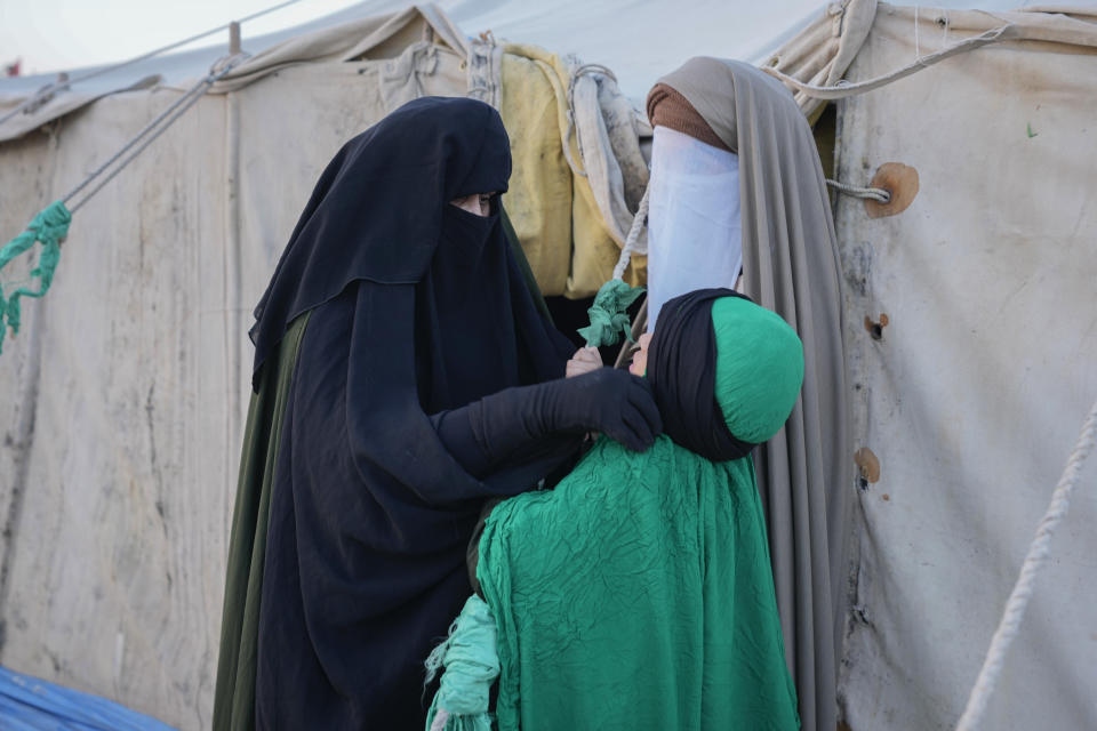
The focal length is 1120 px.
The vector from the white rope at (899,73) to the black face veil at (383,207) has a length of 69.5 cm.
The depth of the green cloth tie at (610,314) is 162.1 cm.
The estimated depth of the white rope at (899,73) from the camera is 147.1 cm.
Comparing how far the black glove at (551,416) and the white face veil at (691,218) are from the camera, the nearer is the black glove.
